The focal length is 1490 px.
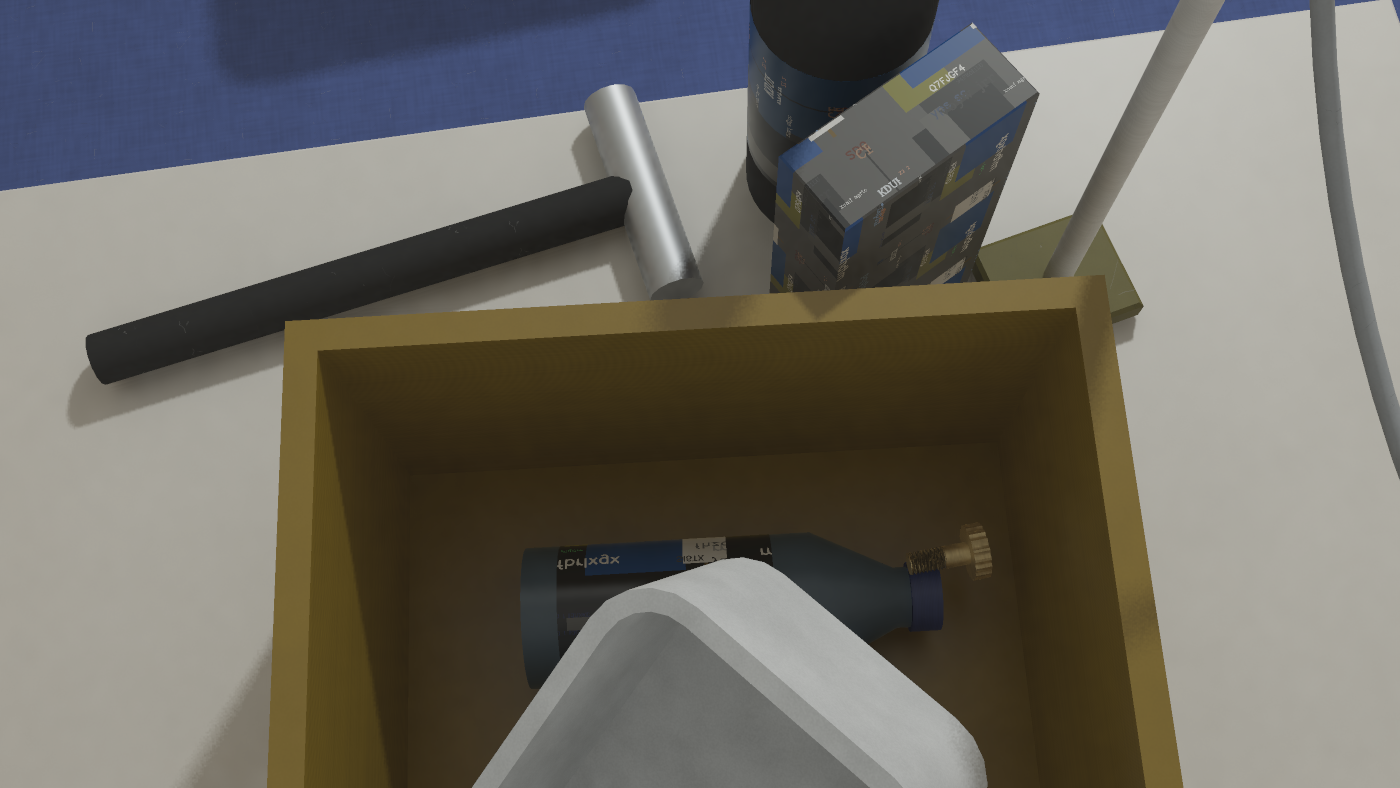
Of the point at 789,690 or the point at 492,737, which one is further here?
the point at 492,737

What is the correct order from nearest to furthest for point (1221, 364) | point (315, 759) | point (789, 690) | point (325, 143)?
point (789, 690) < point (315, 759) < point (1221, 364) < point (325, 143)

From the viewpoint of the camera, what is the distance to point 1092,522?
535 mm

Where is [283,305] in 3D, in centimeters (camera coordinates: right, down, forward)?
(-19.7, -4.2, 70.6)

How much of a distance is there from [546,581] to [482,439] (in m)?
0.073

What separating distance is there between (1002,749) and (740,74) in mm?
1250

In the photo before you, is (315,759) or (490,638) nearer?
(315,759)

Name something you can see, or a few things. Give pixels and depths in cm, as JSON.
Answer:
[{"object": "hammer", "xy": [438, 255], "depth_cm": 71.2}]

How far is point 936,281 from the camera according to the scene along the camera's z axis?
67.1cm

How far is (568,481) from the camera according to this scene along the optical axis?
2.287 feet

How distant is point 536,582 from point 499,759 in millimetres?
140

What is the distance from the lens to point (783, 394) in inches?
24.28

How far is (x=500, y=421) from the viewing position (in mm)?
630

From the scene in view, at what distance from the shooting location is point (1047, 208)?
0.741m

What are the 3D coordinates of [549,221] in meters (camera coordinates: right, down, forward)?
(-0.072, -0.083, 0.717)

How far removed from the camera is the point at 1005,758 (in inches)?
25.70

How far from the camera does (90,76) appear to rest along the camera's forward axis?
1.795m
